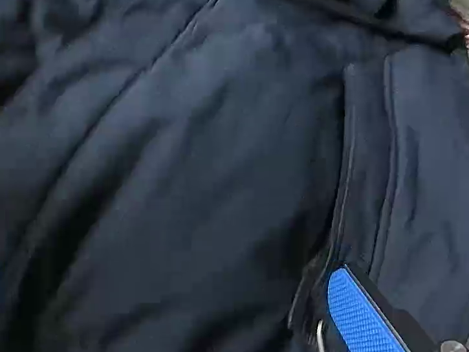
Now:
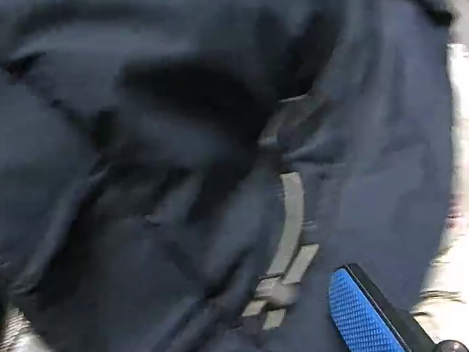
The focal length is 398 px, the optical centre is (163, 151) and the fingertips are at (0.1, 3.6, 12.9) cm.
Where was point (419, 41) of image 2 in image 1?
[433, 94]
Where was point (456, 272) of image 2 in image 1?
out of view
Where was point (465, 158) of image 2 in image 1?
out of view
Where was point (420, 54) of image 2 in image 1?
[436, 112]
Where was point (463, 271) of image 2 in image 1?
out of view
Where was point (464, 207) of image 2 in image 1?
out of view
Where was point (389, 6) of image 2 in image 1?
[395, 73]
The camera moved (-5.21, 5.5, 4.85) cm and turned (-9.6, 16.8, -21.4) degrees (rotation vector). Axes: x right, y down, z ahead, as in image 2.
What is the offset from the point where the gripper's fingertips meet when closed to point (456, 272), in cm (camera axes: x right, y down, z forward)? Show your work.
Same point in image 1: out of view, so can't triangulate
Estimated depth ≈ 16.0 cm
Right of the camera ≈ 15.4 cm
Down from the camera ≈ 6.4 cm
Offset = (right, down, depth) - fingertips = (15.4, 6.4, 16.0) - (0.1, 3.6, 12.9) = (15.3, 2.8, 3.1) cm
Between the fingers? no
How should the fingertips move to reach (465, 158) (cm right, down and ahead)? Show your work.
Same point in image 1: out of view, so can't triangulate
Estimated depth ≈ 20.4 cm
Right of the camera ≈ 19.7 cm
Down from the camera ≈ 0.4 cm
Offset = (right, down, depth) - fingertips = (19.7, 0.4, 20.4) - (0.1, 3.6, 12.9) = (19.6, -3.2, 7.5) cm
Between the fingers? no
